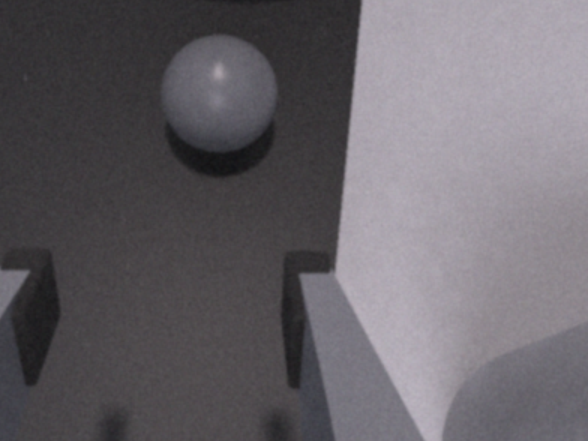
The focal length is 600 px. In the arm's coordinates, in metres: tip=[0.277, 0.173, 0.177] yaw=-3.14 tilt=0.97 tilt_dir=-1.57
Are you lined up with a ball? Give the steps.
Ball: pixel (219, 93)
Spot straight below the gripper: (194, 366)
Offset right in the picture ≈ 0.007 m
Offset up in the picture ≈ 0.080 m
Picture right, in the arm's axes = (cos(yaw), sin(yaw)) = (cos(-3.14), sin(-3.14)) = (-1.000, -0.002)
Picture up, in the arm's axes = (-sin(yaw), cos(yaw)) = (0.002, -1.000)
Move = offset right · picture right + offset up · picture up = 0.007 · (-1.000, -0.002) + 0.080 · (0.002, -1.000) = (-0.007, -0.080) m
Target = tip + move = (0.277, 0.173) + (-0.007, -0.080) = (0.270, 0.093) m
Length of the move = √((-0.007)² + (-0.080)²) = 0.080 m
Lined up (within 0.02 m)? 0.080 ≥ 0.02, so no
